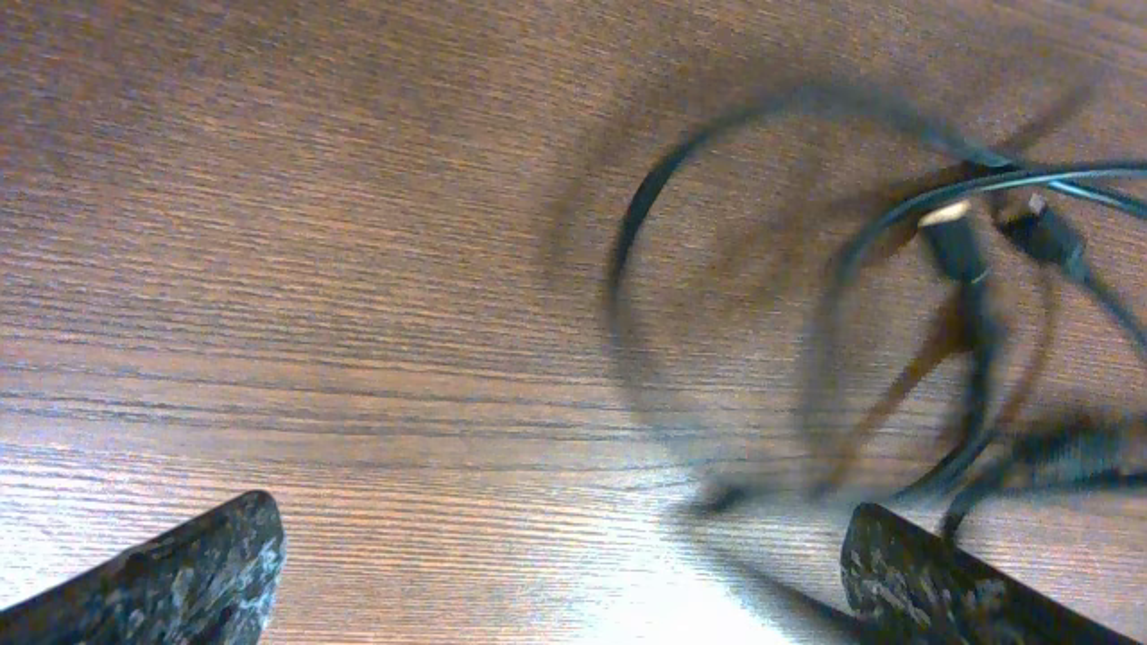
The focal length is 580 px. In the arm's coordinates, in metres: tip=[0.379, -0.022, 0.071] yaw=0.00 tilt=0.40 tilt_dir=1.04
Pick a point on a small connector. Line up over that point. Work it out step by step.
Small connector: at (945, 224)
Spot straight below the gripper: (514, 405)
Gap right in the image ≈ 0.149 m
Gap up in the image ≈ 0.057 m
Image right, in the arm's axes = (cos(yaw), sin(yaw)) = (cos(0.00), sin(0.00)) = (1.000, 0.000)
Image up, in the arm's axes = (-sin(yaw), cos(yaw)) = (0.000, 1.000)
Move = gap right × image right + gap up × image up = 0.149 × (1.000, 0.000) + 0.057 × (0.000, 1.000) = (0.149, 0.057) m
Target = tip + move = (0.379, -0.022) + (0.149, 0.057) = (0.528, 0.035) m
Length of the move = √(0.149² + 0.057²) = 0.160 m
Lined up already (within 0.02 m)? 0.160 ≥ 0.02, so no
